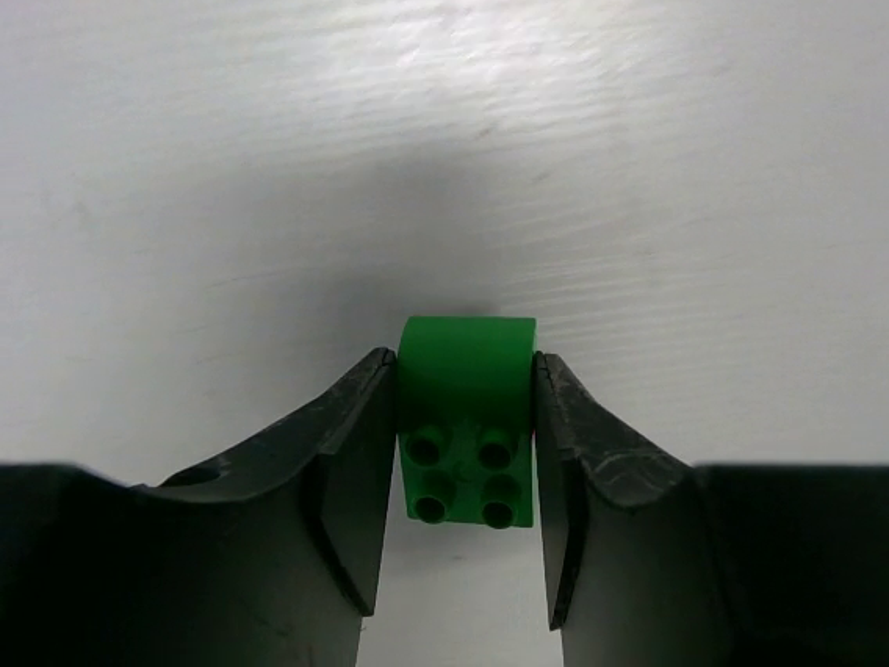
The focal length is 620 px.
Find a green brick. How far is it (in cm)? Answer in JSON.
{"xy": [464, 368], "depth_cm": 13.9}
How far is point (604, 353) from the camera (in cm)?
18.8
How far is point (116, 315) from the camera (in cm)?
16.9
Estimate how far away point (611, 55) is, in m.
0.165
